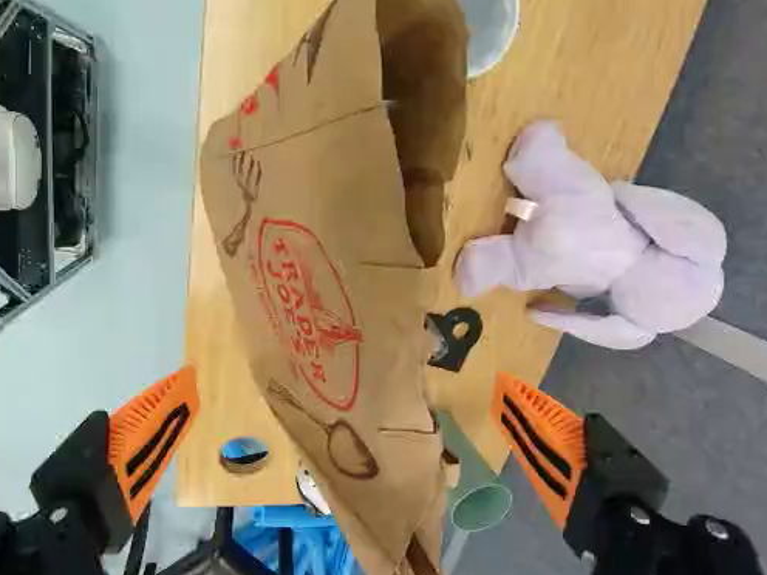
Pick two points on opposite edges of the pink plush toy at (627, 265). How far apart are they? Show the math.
Actual span ≈ 23.5 cm
Edges: (527, 217), (712, 307)
Span in pixels = √((712 - 527)² + (307 - 217)²) = 206 px
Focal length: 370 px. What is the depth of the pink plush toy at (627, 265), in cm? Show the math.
Distance = focal length · actual span / span in pixels = 370 · 23.5 / 206 = 42.2 cm
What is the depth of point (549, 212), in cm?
44.4
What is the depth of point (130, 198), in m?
1.07
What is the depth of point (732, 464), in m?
0.41
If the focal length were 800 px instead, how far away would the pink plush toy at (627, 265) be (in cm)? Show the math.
Distance = focal length · actual span / span in pixels = 800 · 23.5 / 206 = 91.3 cm
